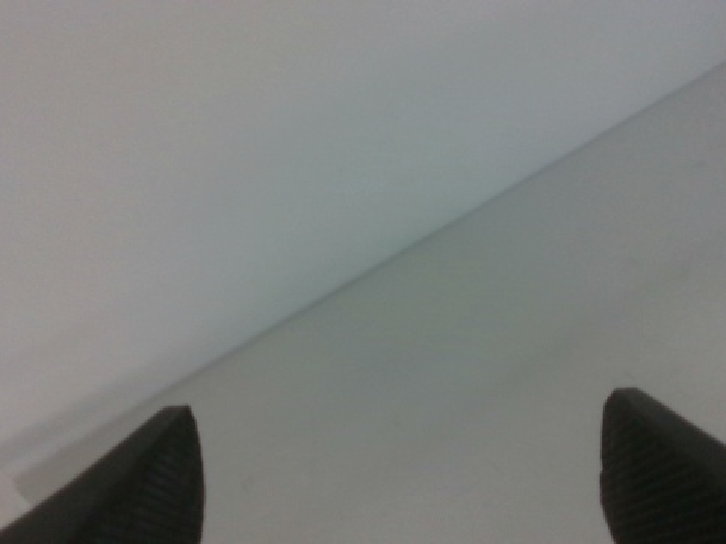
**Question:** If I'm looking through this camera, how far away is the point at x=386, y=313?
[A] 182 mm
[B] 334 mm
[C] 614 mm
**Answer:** C

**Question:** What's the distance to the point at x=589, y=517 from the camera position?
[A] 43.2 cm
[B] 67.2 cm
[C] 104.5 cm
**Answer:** A

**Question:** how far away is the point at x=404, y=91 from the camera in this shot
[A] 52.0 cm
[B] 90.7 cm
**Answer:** A

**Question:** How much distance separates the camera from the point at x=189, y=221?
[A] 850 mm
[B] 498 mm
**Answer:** B

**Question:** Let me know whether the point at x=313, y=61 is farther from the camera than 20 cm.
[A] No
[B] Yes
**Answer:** B

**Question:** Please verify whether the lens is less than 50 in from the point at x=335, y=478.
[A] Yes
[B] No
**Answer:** A

